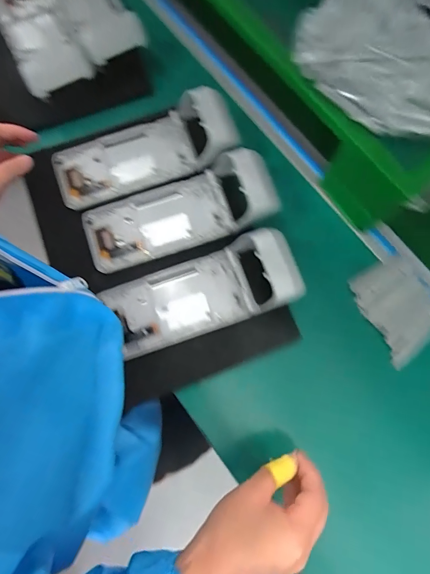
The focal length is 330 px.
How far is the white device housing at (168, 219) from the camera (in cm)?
38.4
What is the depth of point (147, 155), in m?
0.369
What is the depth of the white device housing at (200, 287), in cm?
37.2
